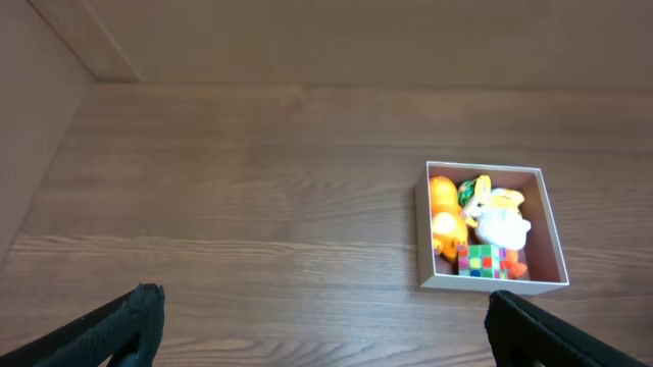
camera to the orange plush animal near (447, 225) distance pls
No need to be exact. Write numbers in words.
fifty-three centimetres

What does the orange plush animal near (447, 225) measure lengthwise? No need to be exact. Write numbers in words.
fourteen centimetres

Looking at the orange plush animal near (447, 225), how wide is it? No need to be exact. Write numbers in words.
five centimetres

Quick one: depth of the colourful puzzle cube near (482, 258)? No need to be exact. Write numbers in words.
fifty-one centimetres

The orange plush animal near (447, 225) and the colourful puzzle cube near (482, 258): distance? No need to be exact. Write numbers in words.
seven centimetres

